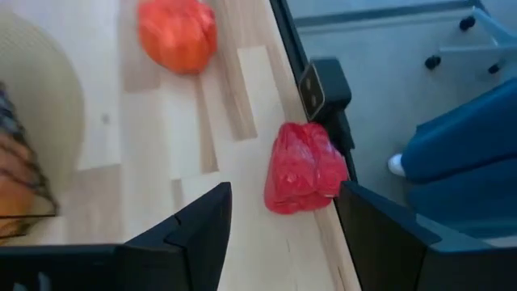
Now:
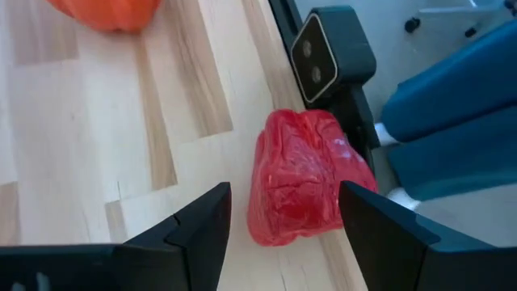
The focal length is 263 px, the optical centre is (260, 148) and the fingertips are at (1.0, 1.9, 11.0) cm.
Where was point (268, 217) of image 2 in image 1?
[278, 195]
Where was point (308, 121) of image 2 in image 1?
[305, 129]
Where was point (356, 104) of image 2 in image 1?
[339, 121]
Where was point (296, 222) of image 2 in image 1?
[297, 199]
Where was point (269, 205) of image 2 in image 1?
[278, 187]
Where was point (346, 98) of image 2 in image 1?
[334, 117]
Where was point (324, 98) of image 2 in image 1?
[321, 117]
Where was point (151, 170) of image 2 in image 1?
[201, 161]
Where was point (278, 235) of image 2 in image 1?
[285, 207]
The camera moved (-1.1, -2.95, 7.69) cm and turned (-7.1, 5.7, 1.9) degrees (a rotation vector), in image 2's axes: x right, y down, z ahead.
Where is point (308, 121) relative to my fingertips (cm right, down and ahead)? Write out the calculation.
Same point in image 1: (305, 129)
Lens distortion: small
Corrected for the turn = (305, 129) rotated by (7.1, -5.7, -1.9) degrees = (278, 95)
Shift in x = 278 - 308 = -30 px
Pixels from centre = 278 - 260 = 18 px
Depth = (focal length * move right - pixels from centre * move ahead) / shift = (263 * (-1.1) - 18 * 7.69) / (-30) = (-289.3 - 138.42) / (-30) = -427.72 / (-30) = 14.3 cm
Right of the camera = (x - centre x) * depth / focal length = (308 - 260) * 14.3 / 263 = 2.6 cm
Down from the camera = (y - centre y) * depth / focal length = (121 - 148) * 14.3 / 263 = -1.5 cm
From the fingertips = (right, down, depth) - fingertips = (2.6, -1.5, 14.3) - (1.0, 1.9, 11.0) = (1.6, -3.4, 3.3) cm
Is that point where the fingertips would close? no
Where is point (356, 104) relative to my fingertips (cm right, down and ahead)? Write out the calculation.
Same point in image 1: (339, 121)
Lens distortion: small
Corrected for the turn = (339, 121) rotated by (7.1, -5.7, -1.9) degrees = (311, 86)
Shift in x = 311 - 356 = -45 px
Pixels from centre = 311 - 260 = 51 px
Depth = (focal length * move right - pixels from centre * move ahead) / shift = (263 * (-1.1) - 51 * 7.69) / (-45) = (-289.3 - 392.19) / (-45) = -681.49 / (-45) = 15.1 cm
Right of the camera = (x - centre x) * depth / focal length = (356 - 260) * 15.1 / 263 = 5.5 cm
Down from the camera = (y - centre y) * depth / focal length = (104 - 148) * 15.1 / 263 = -2.5 cm
From the fingertips = (right, down, depth) - fingertips = (5.5, -2.5, 15.1) - (1.0, 1.9, 11.0) = (4.5, -4.4, 4.1) cm
Is that point where the fingertips would close? no
